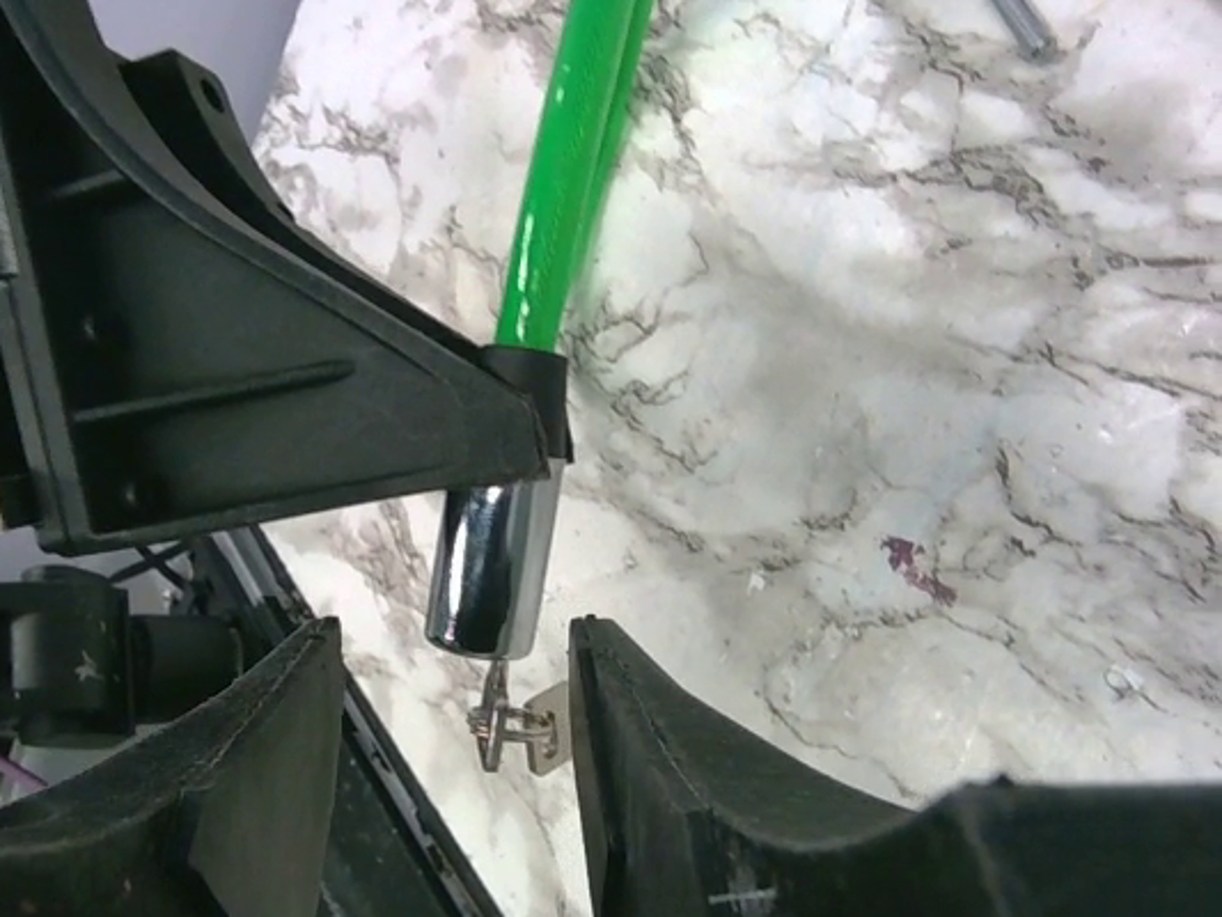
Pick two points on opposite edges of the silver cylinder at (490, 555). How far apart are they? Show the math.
Real size ≈ 2.0 cm
Edge pixels: (439, 547), (546, 564)
Size in pixels = sqrt((546 - 439)^2 + (564 - 547)^2) = 108 px
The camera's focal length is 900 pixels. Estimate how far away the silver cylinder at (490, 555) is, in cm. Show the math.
Distance = focal length * real size / size in pixels = 900 * 2.0 / 108 = 16.7 cm
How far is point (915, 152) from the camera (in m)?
0.256
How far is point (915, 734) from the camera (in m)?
0.243
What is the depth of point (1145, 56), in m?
0.216
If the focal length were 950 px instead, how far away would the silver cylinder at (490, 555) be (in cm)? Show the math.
Distance = focal length * real size / size in pixels = 950 * 2.0 / 108 = 17.6 cm
